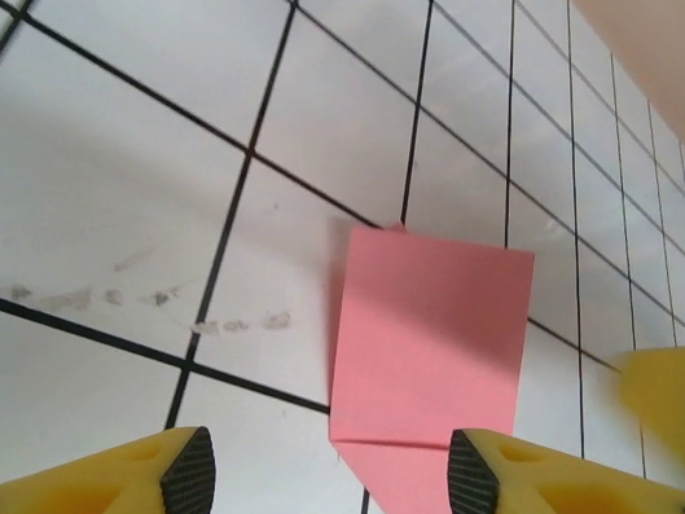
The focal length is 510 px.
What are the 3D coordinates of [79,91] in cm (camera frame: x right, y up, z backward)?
(-9.8, 6.2, -18.8)

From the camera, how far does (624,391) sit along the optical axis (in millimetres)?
147

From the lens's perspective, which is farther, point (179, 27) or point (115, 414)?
point (179, 27)

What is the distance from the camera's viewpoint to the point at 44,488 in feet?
0.222

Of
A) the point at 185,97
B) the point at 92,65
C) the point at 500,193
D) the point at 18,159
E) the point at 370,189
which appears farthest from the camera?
the point at 500,193

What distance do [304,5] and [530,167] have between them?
22.2cm

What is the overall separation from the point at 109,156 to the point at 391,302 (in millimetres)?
137

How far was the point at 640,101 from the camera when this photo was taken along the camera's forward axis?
2.129 ft

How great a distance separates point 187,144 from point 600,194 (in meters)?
0.417

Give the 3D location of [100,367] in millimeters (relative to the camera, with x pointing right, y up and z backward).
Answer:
(-82, -37, -170)

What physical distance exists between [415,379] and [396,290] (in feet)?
0.142

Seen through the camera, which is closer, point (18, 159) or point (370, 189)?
point (18, 159)

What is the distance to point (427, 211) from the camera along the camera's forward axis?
31.0 centimetres

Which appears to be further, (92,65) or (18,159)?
(92,65)

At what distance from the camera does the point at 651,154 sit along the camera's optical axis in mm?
629

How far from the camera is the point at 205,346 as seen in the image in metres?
0.197

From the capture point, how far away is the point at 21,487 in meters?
0.068

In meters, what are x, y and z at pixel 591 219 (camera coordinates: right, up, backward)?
(0.222, 0.033, -0.464)

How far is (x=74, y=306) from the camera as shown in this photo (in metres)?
0.169

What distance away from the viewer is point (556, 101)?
0.476m

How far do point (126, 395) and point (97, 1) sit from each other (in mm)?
154

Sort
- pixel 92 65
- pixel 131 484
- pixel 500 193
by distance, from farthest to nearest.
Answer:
pixel 500 193 > pixel 92 65 > pixel 131 484

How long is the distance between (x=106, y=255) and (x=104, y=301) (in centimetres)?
1.7
